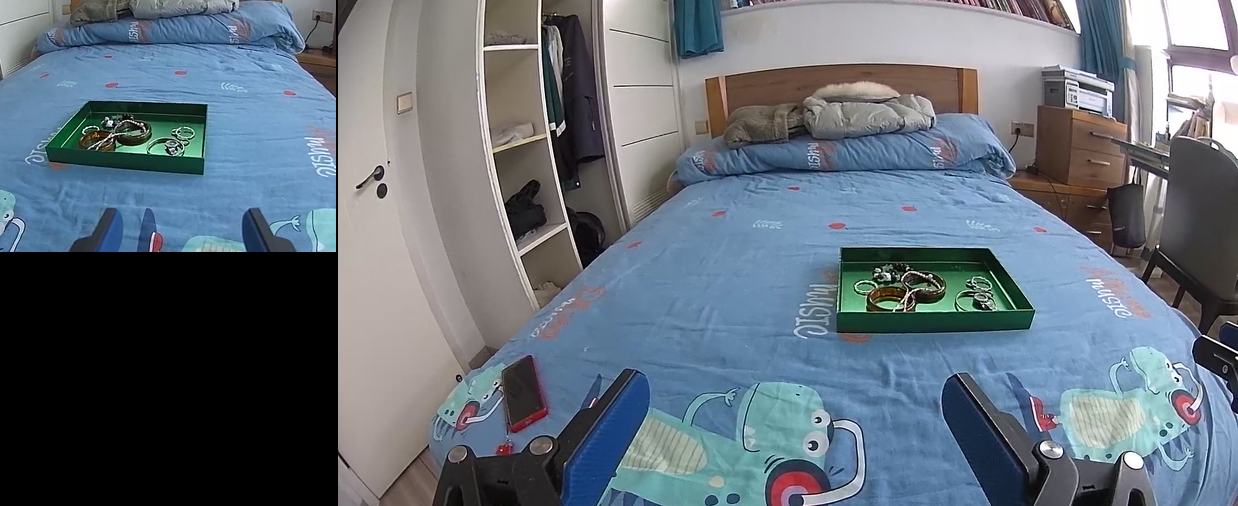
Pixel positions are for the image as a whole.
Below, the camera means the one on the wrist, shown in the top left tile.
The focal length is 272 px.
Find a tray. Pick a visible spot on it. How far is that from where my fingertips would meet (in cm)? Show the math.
Where the fingertips would meet: at (185, 216), depth ≈ 12.9 cm
Tray: at (125, 160), depth ≈ 45.9 cm
Forward = object depth - fingertip depth = 45.9 - 12.9 = 33.0 cm
Right of the fingertips ≈ -10.0 cm
Down from the fingertips ≈ -0.4 cm
Total distance = √(forward² + right² + down²) = √(33.0² + (-10.0)² + (-0.4)²) = 34.5 cm
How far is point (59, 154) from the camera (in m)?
0.472
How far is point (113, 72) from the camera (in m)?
0.979
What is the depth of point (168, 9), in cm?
133.9
